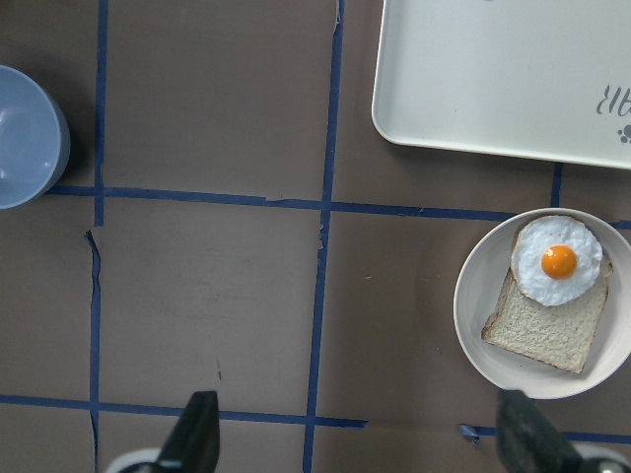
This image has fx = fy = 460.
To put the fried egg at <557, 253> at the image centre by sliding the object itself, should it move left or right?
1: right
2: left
2: left
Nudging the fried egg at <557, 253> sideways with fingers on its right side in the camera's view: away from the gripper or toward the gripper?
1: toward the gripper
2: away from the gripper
1: toward the gripper
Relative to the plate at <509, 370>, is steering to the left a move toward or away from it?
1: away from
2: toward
1: away from
